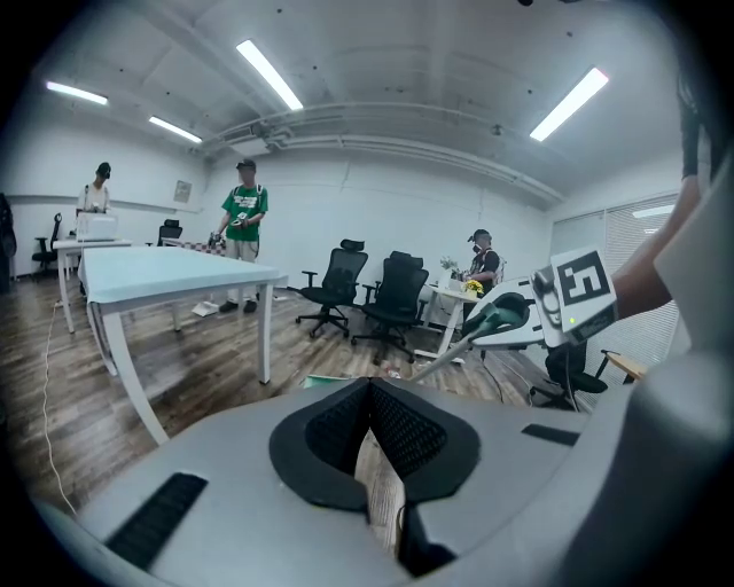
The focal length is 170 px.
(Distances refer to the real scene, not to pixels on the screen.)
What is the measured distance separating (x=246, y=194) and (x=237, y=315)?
144.1 cm

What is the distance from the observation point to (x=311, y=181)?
9.356ft

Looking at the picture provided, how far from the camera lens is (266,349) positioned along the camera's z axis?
92.4cm

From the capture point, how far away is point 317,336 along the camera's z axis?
1752mm

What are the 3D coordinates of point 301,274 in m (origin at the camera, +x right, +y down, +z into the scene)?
(-1.230, -0.348, 3.108)

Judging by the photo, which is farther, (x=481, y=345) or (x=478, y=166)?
(x=478, y=166)

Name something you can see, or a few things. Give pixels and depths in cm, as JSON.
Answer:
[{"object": "handle", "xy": [500, 314], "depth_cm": 20.3}]

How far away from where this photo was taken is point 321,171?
279.4 cm

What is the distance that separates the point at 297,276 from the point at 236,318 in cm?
158.8

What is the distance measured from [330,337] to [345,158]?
3070 mm

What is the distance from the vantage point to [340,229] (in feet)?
9.41

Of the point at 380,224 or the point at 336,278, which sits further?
the point at 380,224

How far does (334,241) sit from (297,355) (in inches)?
83.34

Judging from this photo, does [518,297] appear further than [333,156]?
No

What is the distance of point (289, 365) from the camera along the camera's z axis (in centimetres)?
121.1

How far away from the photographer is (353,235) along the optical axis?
9.314 ft

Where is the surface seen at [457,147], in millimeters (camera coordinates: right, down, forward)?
(1480, -2404, 2155)

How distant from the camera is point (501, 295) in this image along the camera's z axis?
21.0 centimetres
